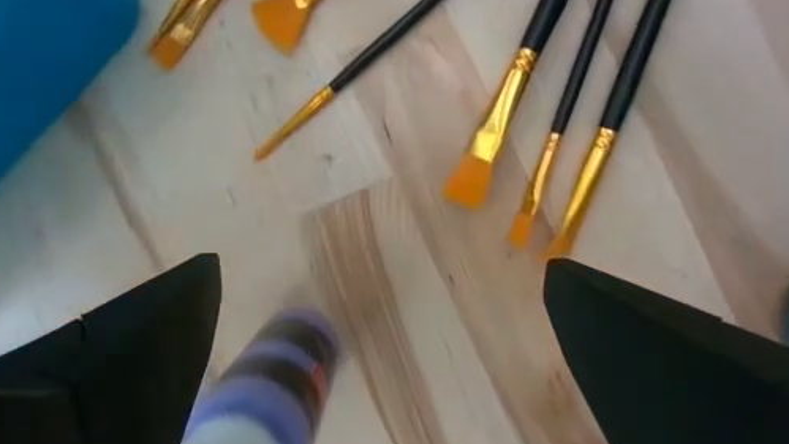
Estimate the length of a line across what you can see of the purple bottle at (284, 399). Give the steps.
True span ~ 3.0 cm
Endpoints: (217, 379), (321, 411)
Apparent span = sqrt((321 - 217)**2 + (411 - 379)**2) = 109 px
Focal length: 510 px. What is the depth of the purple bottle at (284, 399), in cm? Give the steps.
Depth = focal length * true span / apparent span = 510 * 3.0 / 109 = 14.0 cm
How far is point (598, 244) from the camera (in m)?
0.179
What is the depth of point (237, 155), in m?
0.195
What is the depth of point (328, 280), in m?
0.193
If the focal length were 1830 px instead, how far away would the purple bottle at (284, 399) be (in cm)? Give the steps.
Depth = focal length * true span / apparent span = 1830 * 3.0 / 109 = 50.4 cm
